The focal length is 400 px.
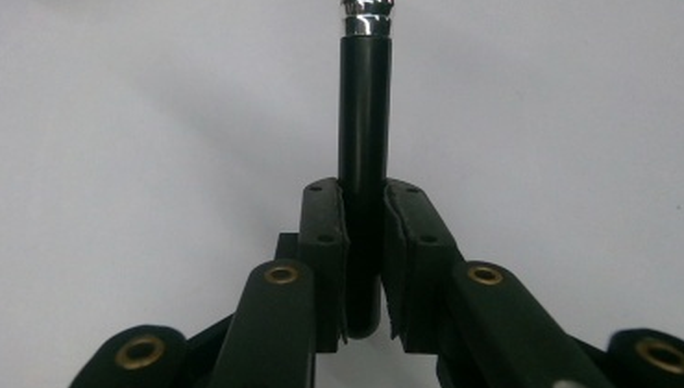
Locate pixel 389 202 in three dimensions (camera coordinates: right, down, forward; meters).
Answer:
(0.010, 0.002, 0.086)

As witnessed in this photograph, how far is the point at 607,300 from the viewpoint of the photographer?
5.22 inches

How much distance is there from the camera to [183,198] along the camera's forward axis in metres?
0.14

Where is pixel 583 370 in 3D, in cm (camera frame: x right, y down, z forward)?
(2.9, 2.1, 4.8)

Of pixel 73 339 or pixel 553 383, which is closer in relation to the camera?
pixel 553 383

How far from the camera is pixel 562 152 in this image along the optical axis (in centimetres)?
16.2

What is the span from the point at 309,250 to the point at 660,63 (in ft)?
0.69

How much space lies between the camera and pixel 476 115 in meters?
0.17

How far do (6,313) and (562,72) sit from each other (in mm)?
230

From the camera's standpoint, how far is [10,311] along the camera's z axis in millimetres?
116

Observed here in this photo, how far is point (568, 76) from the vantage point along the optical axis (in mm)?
183

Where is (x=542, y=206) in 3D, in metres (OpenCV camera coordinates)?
(0.073, 0.004, 0.148)

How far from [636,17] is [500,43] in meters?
0.08

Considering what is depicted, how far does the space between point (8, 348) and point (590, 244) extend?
188 mm

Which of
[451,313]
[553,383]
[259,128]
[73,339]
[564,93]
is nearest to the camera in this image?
[553,383]

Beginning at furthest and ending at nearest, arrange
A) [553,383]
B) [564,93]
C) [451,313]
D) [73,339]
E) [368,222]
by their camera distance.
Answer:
[564,93], [73,339], [368,222], [451,313], [553,383]

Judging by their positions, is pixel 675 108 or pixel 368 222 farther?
pixel 675 108

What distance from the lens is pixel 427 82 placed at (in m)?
0.17

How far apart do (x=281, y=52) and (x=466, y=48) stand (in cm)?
8.4

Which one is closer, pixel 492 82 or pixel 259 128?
pixel 259 128

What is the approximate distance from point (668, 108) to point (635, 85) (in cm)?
1.6

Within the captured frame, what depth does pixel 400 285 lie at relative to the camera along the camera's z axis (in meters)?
0.07

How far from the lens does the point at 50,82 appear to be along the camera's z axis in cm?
16.1
